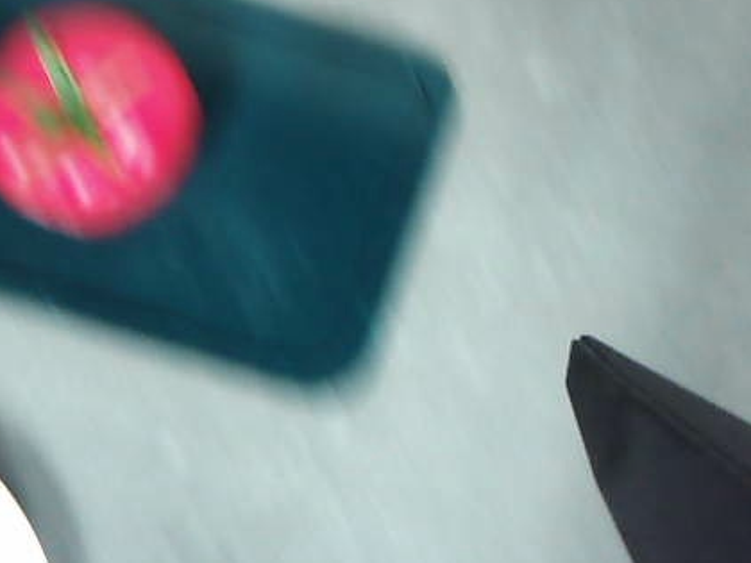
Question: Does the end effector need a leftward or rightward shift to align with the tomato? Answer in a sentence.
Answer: To line up with the tomato, the gripper must shift left.

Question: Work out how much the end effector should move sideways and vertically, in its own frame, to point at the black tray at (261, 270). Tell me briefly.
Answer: It's 0.2 inches left and 3.7 inches down.

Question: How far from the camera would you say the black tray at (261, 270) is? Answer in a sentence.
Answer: The z-distance from the camera to the black tray is 13.7 inches.

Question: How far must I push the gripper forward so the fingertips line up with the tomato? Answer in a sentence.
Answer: Only counting the approach direction, the tomato is forward of the fingertip plane by 6.4 inches.

